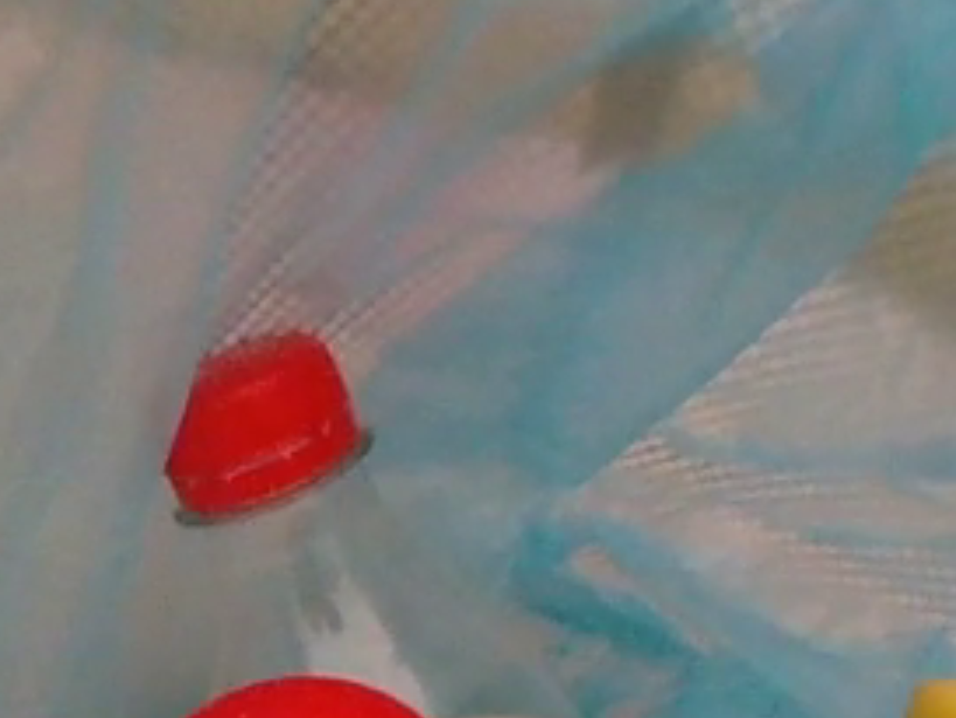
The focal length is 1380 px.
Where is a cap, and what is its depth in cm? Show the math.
Pixel: (264, 432)
Endpoints: (170, 455), (346, 385)
Span in pixels = sqrt((346 - 170)^2 + (455 - 385)^2) = 189 px
True span: about 2.8 cm
Distance from the camera = focal length * true span / span in pixels = 1380 * 2.8 / 189 = 20.4 cm
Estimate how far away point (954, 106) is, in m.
0.150
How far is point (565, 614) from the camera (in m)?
0.235
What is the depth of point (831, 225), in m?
0.171
